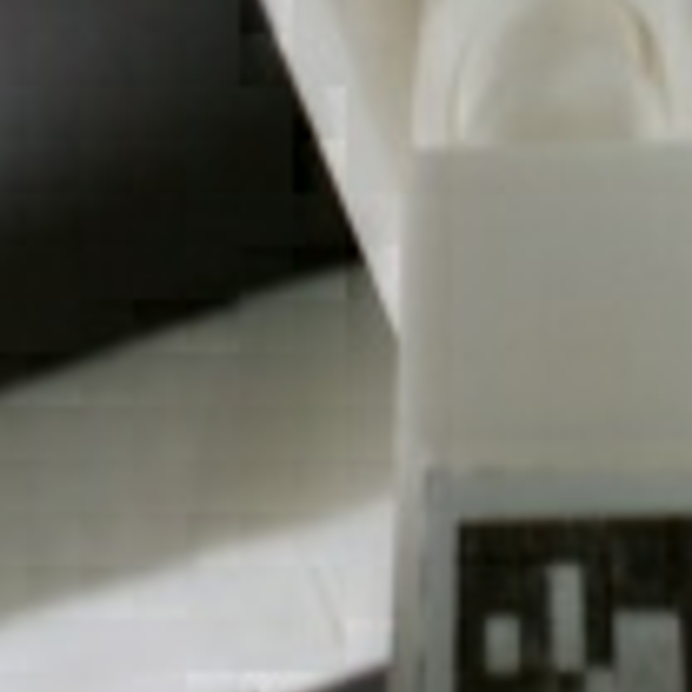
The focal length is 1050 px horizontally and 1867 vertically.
Prompt: How much distance separates the camera from pixel x=289, y=615 in centimetres?
Response: 16.1 centimetres

Prompt: Distance between pixel x=289, y=615 and pixel x=109, y=469 please
(in centimetres)
Response: 3.4 centimetres

Prompt: How far is pixel x=322, y=9 away from pixel x=249, y=455 in centimetres?
Response: 5.6 centimetres

Prompt: Which lies at the greater depth: pixel x=322, y=9 or pixel x=136, y=489?
Response: pixel x=136, y=489

Prompt: Give me the range from the camera to pixel x=36, y=329. (in centimetres)
Response: 18.6 centimetres

Prompt: How far from pixel x=262, y=349 is pixel x=136, y=489 in centimetres?
Response: 2.2 centimetres

